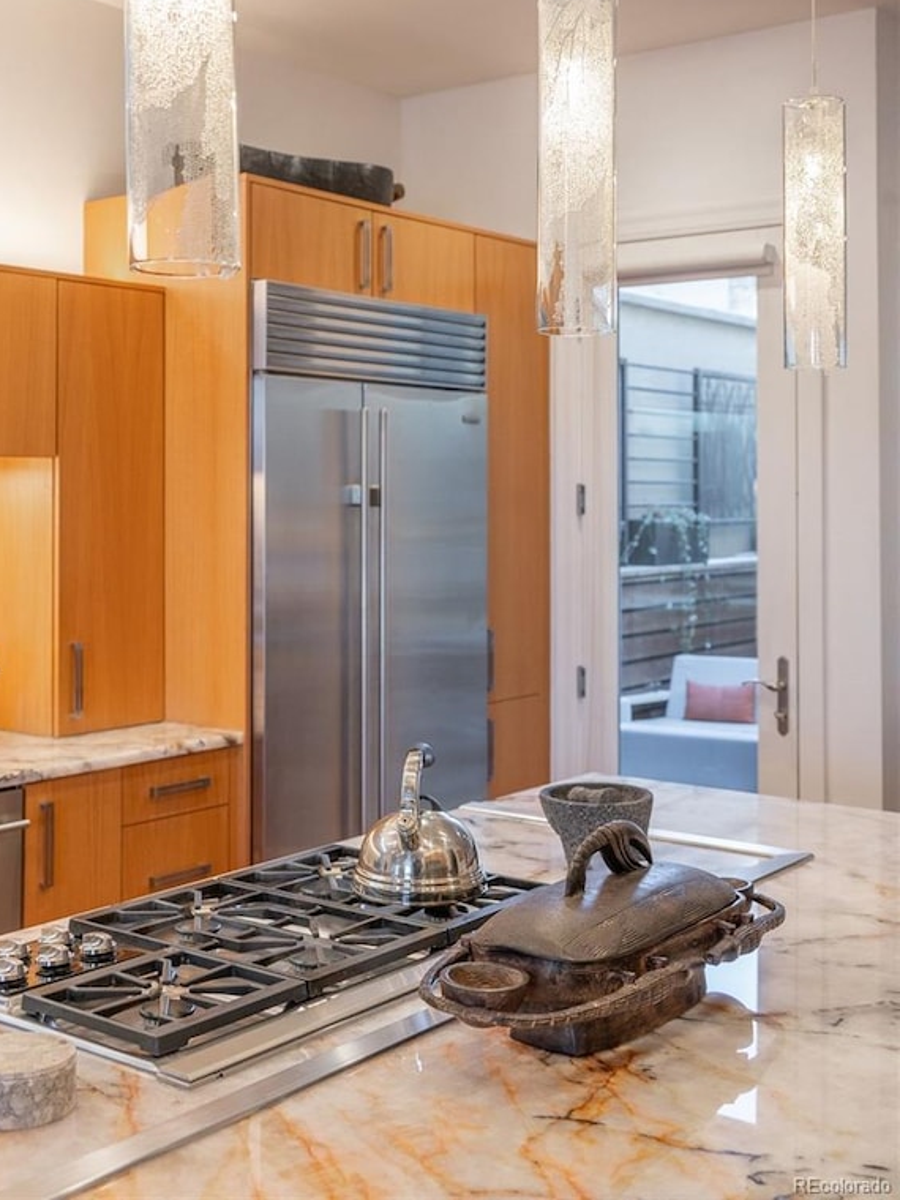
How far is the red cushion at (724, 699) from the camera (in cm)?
442.6
